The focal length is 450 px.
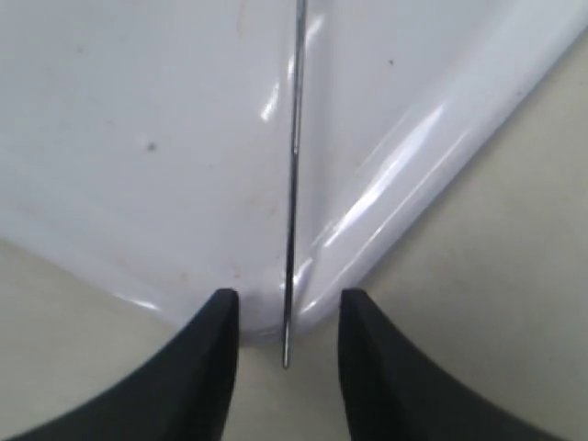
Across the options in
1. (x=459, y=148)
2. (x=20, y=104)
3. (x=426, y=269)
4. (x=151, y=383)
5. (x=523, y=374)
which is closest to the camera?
(x=151, y=383)

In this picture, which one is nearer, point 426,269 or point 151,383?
point 151,383

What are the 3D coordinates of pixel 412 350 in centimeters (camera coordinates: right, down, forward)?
(2.3, 2.9, 8.7)

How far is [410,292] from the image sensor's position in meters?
0.152

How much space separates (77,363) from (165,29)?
0.322 feet

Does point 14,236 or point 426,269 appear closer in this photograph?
point 14,236

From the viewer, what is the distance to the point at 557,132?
0.143 meters

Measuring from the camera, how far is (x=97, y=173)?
0.381 ft

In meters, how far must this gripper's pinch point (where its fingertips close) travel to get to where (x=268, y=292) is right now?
0.018

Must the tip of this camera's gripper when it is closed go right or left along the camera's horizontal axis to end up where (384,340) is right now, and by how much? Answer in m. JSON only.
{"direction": "right", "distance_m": 0.019}

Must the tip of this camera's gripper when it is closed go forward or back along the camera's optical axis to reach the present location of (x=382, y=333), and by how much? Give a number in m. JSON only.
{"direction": "back", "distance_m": 0.027}

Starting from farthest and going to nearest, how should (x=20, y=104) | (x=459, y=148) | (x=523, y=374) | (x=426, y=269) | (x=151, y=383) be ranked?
(x=523, y=374), (x=426, y=269), (x=459, y=148), (x=20, y=104), (x=151, y=383)

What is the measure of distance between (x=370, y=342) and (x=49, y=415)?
4.27 inches

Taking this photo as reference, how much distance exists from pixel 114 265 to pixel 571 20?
138 mm

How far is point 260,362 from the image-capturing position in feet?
0.486

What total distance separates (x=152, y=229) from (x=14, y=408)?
71mm

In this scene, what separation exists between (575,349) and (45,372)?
187 mm

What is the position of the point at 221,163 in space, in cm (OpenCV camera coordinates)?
(-1.9, -1.0, 12.2)

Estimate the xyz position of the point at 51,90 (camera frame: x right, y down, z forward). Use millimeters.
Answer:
(-57, -26, 108)

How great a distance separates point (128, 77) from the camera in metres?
0.110

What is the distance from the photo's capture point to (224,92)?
11.6 cm

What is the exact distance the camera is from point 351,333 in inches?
4.07

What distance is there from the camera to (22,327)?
0.128 metres

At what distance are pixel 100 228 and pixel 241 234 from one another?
37 mm

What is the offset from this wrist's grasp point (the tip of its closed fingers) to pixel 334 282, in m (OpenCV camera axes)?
(0.013, -0.008, 0.015)

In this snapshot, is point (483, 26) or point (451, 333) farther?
point (451, 333)

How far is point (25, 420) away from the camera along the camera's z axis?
138mm
